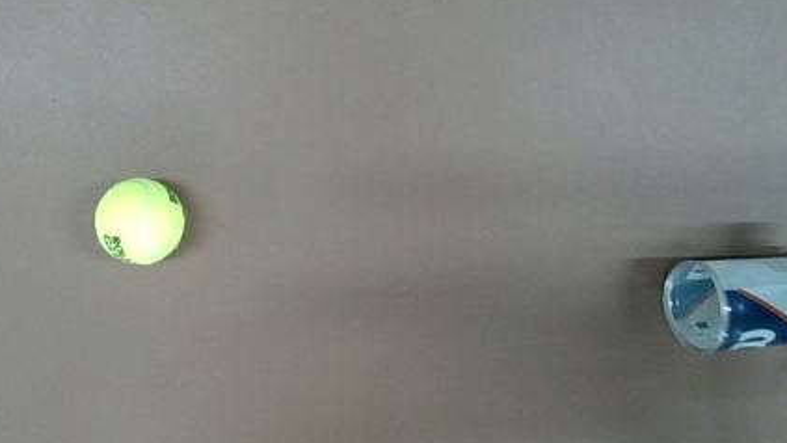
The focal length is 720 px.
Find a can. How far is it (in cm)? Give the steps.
Pixel: (722, 302)
Edge pixels: (755, 258), (761, 347)
Apparent size = sqrt((761 - 755)**2 + (347 - 258)**2) = 89 px
Actual size ~ 6.9 cm
Depth = focal length * actual size / apparent size = 720 * 6.9 / 89 = 55.8 cm
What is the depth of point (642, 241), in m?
0.626
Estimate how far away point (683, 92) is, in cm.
60.4
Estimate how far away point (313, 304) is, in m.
0.621
